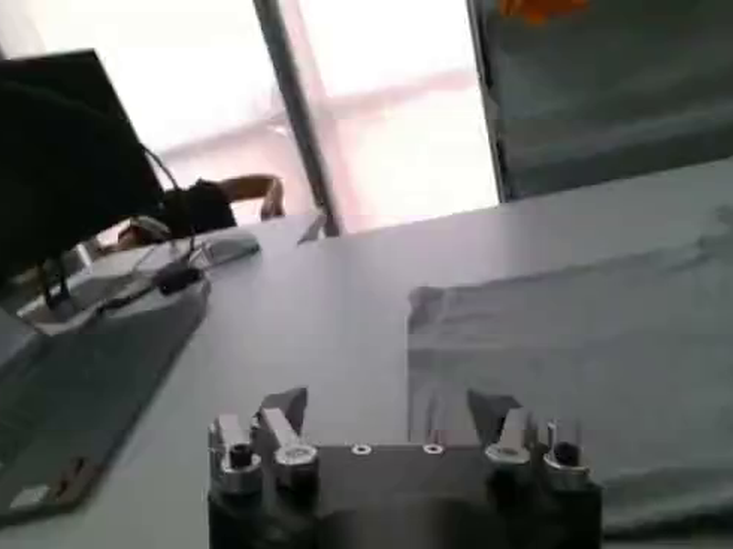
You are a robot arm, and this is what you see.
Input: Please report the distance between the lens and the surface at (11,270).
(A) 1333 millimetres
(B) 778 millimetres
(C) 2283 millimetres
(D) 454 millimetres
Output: (B)
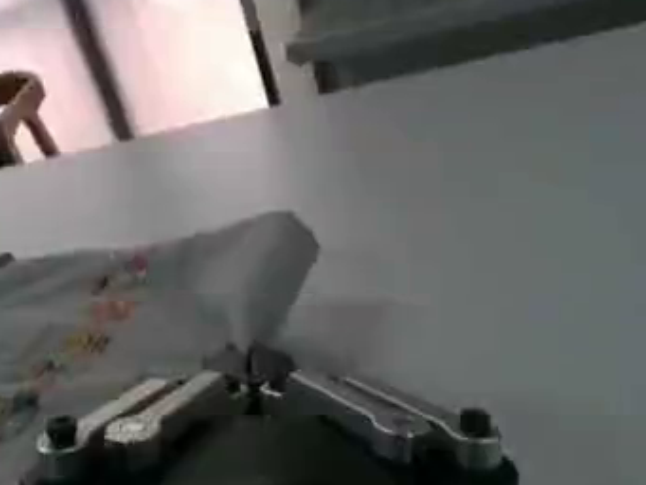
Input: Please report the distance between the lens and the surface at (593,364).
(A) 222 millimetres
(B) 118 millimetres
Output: (A)
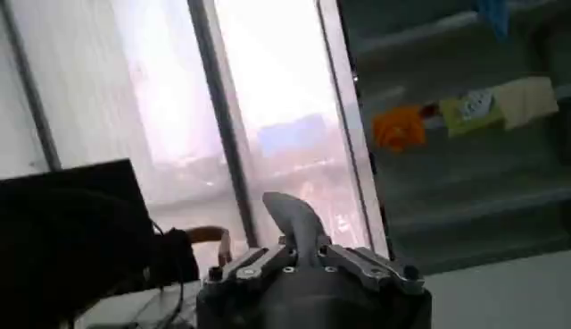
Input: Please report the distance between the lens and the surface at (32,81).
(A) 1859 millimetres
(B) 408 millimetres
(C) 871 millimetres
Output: (A)
